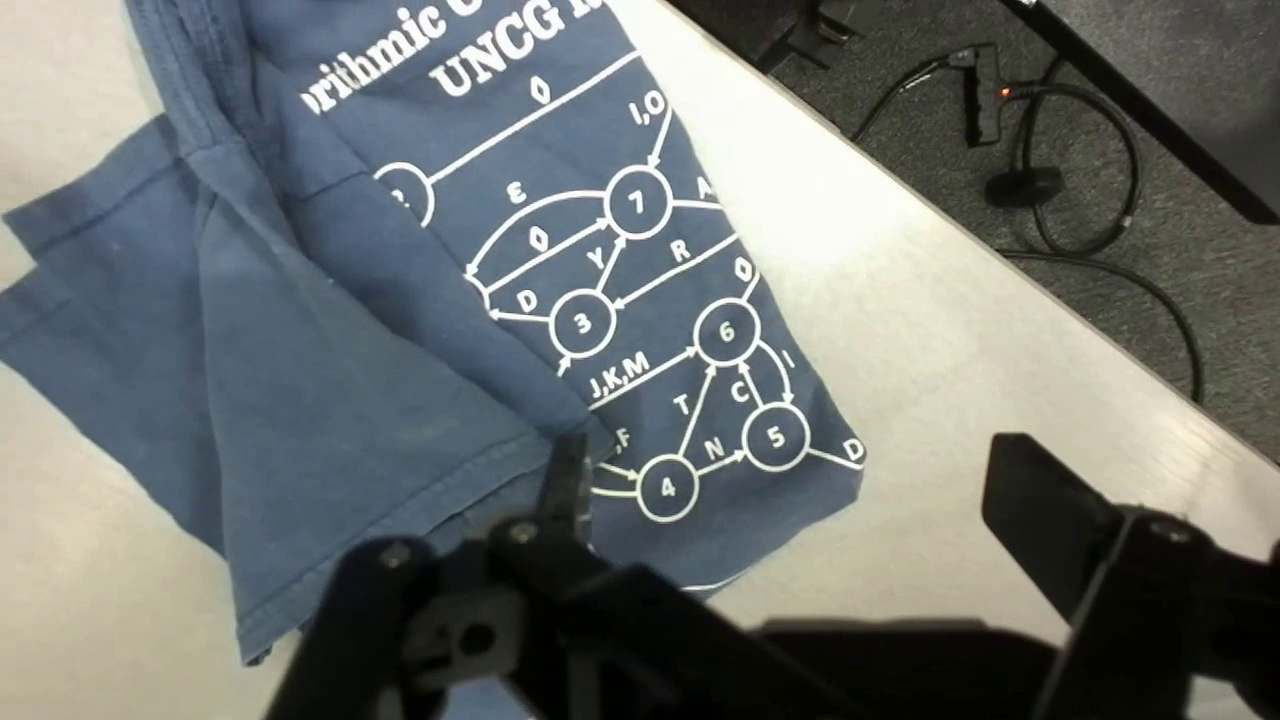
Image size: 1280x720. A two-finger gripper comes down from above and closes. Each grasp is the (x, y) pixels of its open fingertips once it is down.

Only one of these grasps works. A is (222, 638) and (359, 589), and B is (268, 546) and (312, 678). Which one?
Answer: A

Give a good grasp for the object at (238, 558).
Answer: [[219, 612], [351, 582]]

